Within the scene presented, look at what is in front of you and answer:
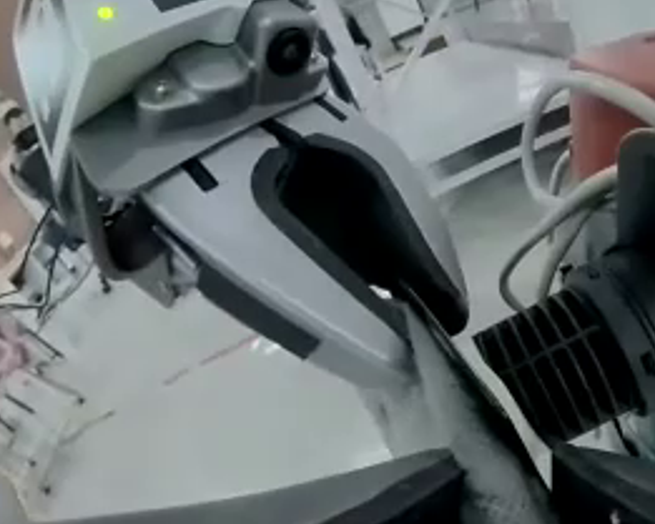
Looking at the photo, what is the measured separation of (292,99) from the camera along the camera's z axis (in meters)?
0.15

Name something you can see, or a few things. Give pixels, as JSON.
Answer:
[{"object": "black ribbed connector", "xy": [575, 342]}]

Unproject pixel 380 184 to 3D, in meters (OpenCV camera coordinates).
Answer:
(0.019, -0.030, 0.148)

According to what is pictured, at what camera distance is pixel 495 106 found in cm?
88.8

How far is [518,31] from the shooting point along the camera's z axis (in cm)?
124.8

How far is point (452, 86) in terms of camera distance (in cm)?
124.5

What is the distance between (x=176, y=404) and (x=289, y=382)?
1.349ft

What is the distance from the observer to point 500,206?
0.85m

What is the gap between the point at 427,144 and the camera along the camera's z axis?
900 millimetres

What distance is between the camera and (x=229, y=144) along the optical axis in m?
0.14

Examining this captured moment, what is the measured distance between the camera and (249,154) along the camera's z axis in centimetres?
13.7

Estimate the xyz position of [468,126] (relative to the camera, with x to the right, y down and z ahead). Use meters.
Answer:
(0.319, -0.338, 0.862)
